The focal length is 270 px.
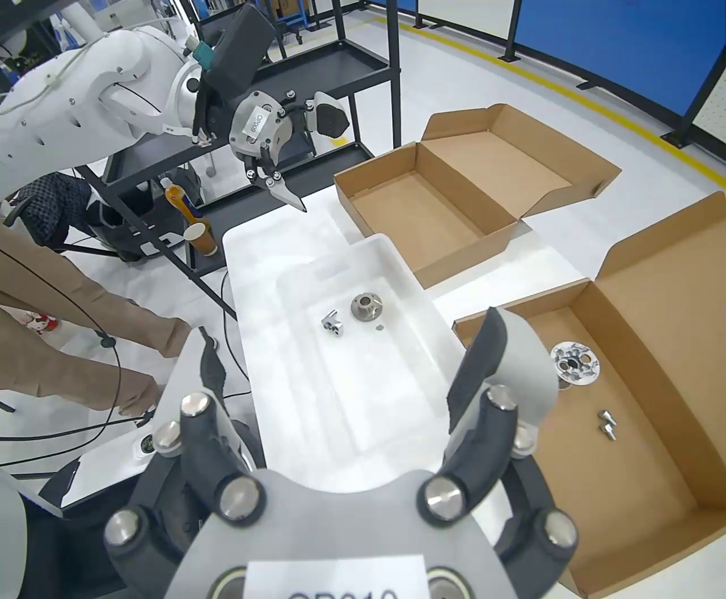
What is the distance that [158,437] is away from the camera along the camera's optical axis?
73 mm

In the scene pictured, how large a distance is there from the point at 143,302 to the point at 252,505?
72.61 inches

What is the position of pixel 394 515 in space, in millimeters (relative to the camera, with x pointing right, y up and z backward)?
(7, -44, -54)

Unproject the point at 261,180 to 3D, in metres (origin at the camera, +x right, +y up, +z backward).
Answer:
(-0.120, 0.143, -0.334)

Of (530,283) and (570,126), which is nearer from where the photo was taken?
(530,283)

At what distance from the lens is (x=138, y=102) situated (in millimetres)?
278

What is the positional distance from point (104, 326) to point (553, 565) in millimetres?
1263

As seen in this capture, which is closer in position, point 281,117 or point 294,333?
point 281,117

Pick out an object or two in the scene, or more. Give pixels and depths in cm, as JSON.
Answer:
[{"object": "paper cup", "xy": [198, 235], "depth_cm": 91.9}]

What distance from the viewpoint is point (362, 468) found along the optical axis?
360 millimetres

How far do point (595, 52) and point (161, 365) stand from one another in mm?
2870

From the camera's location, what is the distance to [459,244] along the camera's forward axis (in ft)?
1.705

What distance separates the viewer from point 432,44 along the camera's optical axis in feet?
7.720

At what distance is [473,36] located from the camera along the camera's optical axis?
2265 mm

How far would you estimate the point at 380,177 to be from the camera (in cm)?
63.6

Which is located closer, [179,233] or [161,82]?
[161,82]

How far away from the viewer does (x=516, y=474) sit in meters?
0.074

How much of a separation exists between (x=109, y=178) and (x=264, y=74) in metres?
0.538
